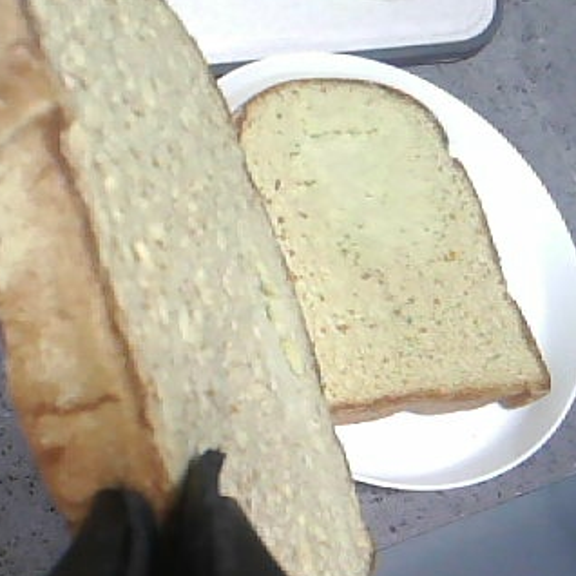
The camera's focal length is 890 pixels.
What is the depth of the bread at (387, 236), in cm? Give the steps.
True span ≈ 13.5 cm
Endpoints: (335, 80), (445, 409)
Apparent span = sqrt((445 - 335)^2 + (409 - 80)^2) = 347 px
Distance from the camera = focal length * true span / apparent span = 890 * 13.5 / 347 = 34.6 cm
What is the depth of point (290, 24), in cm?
38.5
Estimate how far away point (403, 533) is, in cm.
31.6
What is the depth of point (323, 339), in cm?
30.7
